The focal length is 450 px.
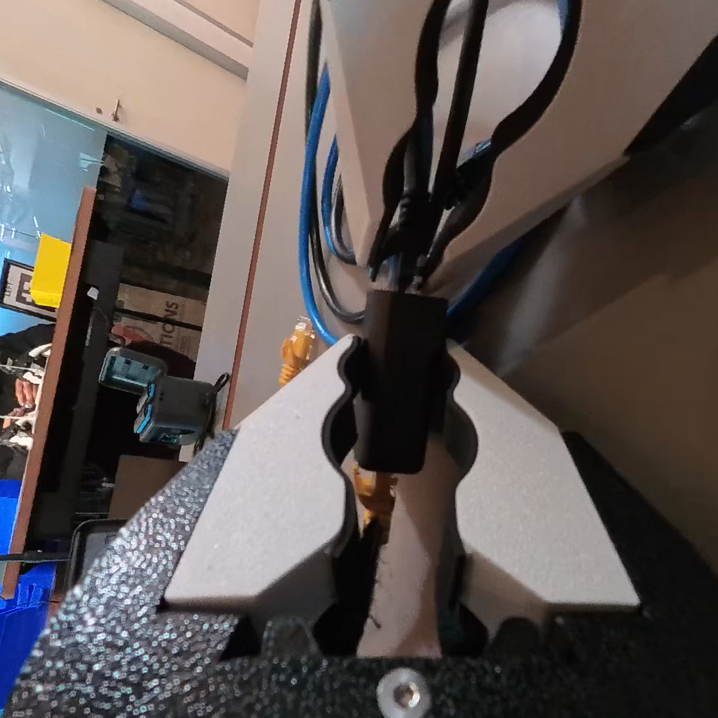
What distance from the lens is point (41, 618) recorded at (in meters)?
1.40

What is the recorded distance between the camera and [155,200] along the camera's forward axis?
3.78 meters

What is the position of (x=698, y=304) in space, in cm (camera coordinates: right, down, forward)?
(7.4, -1.2, 9.1)

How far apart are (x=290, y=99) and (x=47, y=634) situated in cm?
43.1

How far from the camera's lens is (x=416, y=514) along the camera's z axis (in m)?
0.15

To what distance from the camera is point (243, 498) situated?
0.08 meters

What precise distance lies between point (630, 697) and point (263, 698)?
4.1 centimetres

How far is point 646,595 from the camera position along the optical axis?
58 mm

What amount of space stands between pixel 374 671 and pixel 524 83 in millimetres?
176

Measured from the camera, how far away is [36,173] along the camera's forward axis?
3.40m

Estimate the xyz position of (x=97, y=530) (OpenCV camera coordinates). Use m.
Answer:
(-0.186, 0.126, 0.333)

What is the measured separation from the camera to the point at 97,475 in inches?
69.50

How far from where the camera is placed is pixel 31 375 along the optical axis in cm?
167.0

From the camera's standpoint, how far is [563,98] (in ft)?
0.28

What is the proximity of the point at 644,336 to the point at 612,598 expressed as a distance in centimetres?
6.5

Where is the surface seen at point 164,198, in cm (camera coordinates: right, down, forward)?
(-151.3, -125.3, 381.3)

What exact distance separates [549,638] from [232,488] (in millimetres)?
56
